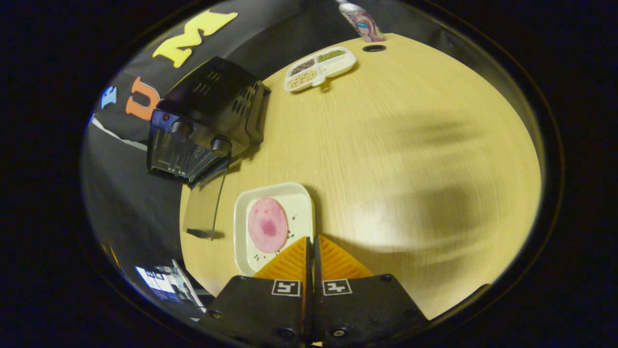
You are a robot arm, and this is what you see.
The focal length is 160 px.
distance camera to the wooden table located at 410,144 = 12.2 cm.
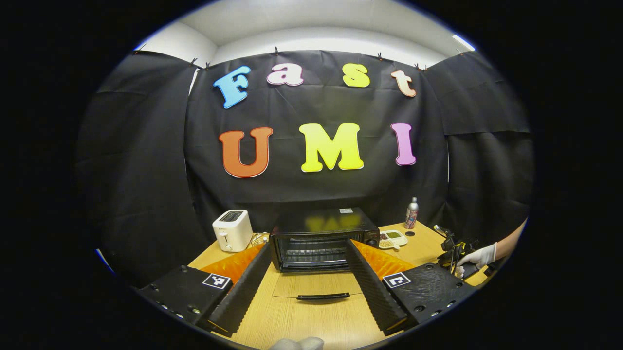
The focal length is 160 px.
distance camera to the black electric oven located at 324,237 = 38.5 cm.
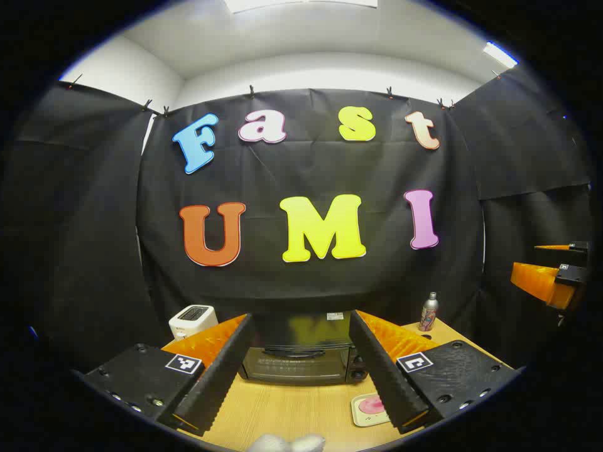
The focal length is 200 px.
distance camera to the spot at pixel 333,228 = 74.7 cm.
